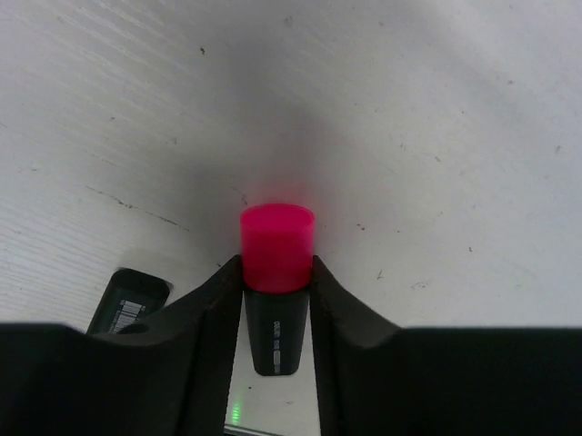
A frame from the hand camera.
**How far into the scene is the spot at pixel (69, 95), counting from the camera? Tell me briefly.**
The camera sees the spot at pixel (69, 95) at a depth of 0.102 meters.

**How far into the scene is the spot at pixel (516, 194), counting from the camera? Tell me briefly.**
The camera sees the spot at pixel (516, 194) at a depth of 0.133 meters.

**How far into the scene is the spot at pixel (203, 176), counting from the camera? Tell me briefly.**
The camera sees the spot at pixel (203, 176) at a depth of 0.122 meters.

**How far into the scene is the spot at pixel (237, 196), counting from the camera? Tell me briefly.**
The camera sees the spot at pixel (237, 196) at a depth of 0.128 meters.

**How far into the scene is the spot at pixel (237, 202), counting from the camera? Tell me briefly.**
The camera sees the spot at pixel (237, 202) at a depth of 0.129 meters.

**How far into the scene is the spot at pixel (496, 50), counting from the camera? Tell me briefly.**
The camera sees the spot at pixel (496, 50) at a depth of 0.100 meters.

